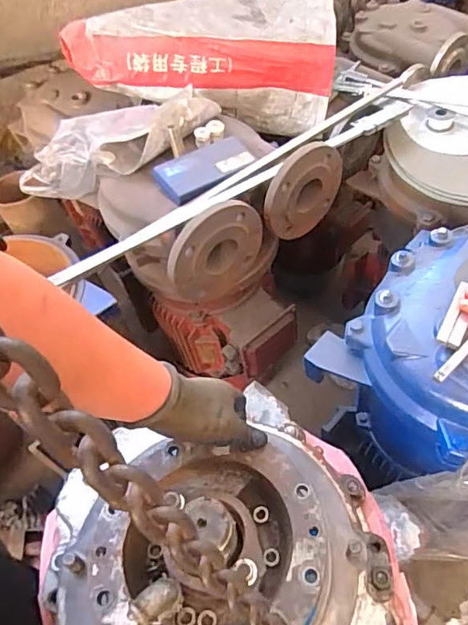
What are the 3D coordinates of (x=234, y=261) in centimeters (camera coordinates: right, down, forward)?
(0.5, -8.5, 83.3)

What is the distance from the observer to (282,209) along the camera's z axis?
84.3 centimetres

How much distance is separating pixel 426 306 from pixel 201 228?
33.8 cm

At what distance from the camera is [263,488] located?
1.978 feet

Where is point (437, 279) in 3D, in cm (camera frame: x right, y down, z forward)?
(29.0, -4.7, 68.5)

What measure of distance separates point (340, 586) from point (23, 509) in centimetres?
91.9

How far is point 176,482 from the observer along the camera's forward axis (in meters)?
0.598

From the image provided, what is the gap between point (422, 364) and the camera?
2.048ft

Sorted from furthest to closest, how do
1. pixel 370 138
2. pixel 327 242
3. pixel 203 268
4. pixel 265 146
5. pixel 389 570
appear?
pixel 327 242 → pixel 370 138 → pixel 265 146 → pixel 203 268 → pixel 389 570

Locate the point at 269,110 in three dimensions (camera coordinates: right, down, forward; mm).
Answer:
(76, -415, 1024)

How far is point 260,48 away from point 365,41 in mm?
458

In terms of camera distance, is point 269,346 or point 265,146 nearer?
point 265,146

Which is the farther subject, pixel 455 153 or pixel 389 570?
pixel 455 153

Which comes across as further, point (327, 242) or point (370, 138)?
point (327, 242)

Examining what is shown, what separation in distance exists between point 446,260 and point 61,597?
649 mm

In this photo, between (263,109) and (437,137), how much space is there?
35.6cm

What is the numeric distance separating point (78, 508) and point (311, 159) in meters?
0.610

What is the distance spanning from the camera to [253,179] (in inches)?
32.12

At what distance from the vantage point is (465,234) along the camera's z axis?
2.490 ft

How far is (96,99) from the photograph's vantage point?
115.6 centimetres

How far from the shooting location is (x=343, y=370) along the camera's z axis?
2.416 ft

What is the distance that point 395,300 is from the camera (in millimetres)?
668

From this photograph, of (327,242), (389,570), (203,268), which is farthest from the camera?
(327,242)
